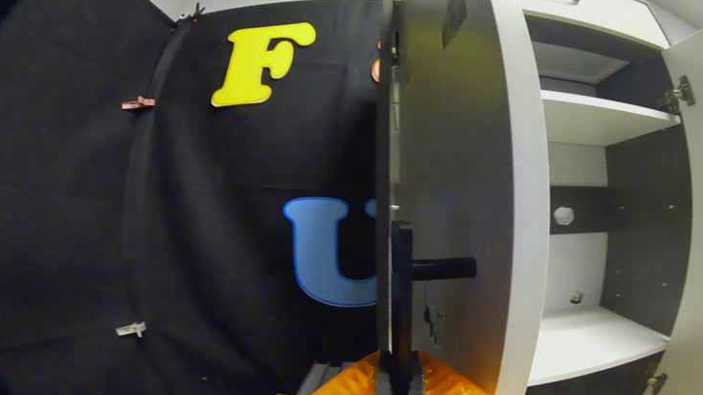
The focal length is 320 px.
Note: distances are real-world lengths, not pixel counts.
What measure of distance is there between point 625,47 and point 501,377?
1.991 ft

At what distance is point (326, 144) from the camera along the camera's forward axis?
27.61 inches

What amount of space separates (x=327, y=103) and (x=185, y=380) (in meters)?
0.99

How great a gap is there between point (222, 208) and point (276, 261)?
0.19 metres

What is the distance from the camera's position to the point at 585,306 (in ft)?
1.55

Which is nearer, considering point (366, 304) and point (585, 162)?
point (585, 162)

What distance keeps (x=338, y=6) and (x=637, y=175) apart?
2.840 ft

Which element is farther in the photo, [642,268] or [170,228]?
[170,228]

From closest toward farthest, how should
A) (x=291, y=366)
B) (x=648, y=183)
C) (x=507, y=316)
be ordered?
(x=507, y=316), (x=648, y=183), (x=291, y=366)

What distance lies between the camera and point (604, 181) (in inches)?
18.65

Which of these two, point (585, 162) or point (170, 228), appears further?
point (170, 228)

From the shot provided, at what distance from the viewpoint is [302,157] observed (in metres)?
0.70

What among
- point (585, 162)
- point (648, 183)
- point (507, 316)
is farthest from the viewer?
point (585, 162)

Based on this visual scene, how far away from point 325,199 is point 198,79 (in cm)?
52.6

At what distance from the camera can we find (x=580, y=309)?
473mm

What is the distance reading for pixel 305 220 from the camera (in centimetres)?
69.4

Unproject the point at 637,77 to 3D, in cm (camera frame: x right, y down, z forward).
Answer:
(52.7, -27.6, 35.3)

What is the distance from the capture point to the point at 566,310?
0.48 m

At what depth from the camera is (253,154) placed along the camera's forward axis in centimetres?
70.2

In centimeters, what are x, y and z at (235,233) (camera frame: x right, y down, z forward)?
(-27.8, 9.3, 69.5)

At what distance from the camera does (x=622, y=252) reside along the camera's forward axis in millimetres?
406

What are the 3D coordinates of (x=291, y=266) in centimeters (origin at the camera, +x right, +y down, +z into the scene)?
(-14.2, 17.7, 69.0)

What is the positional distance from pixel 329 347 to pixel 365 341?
91 millimetres
